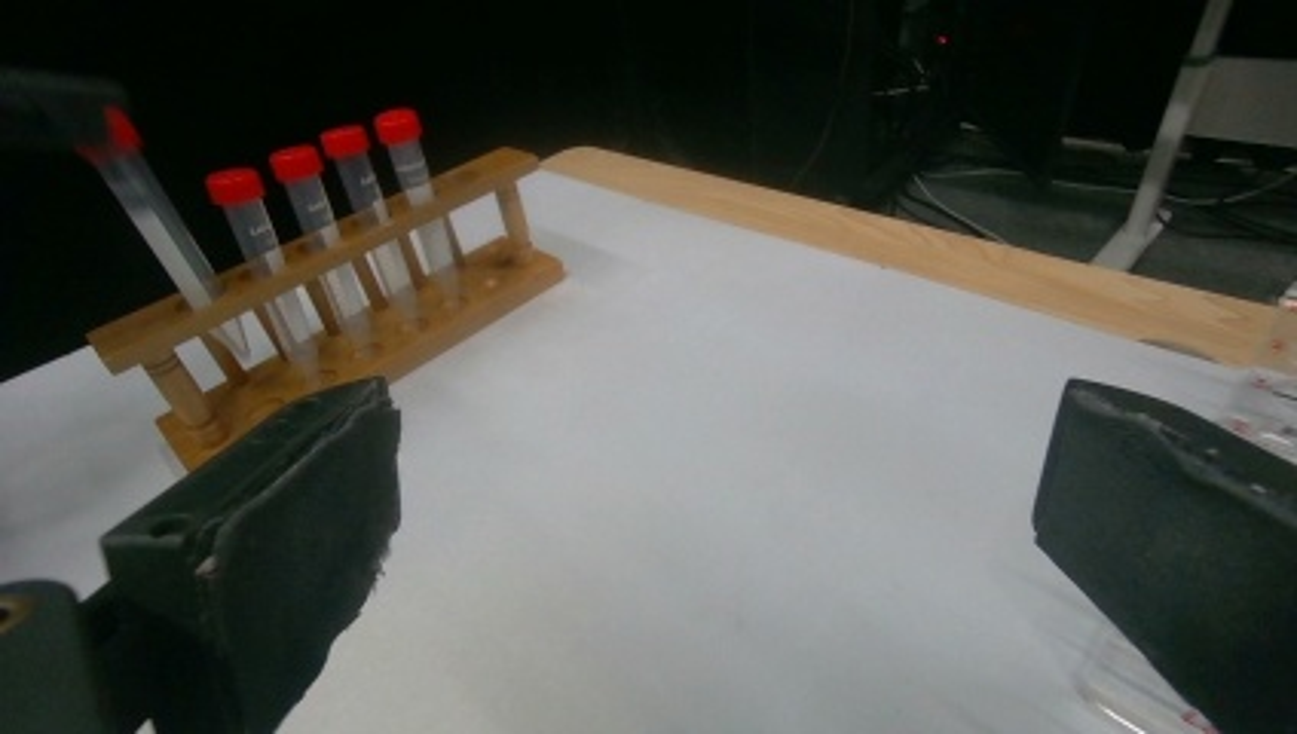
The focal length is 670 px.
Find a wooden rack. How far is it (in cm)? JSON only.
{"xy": [506, 267], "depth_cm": 44.3}
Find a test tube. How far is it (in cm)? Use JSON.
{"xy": [399, 126], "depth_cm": 33.5}
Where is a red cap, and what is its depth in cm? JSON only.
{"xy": [237, 188], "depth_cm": 29.6}
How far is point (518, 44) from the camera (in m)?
1.387
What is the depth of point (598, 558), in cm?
27.1
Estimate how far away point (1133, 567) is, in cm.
7.4
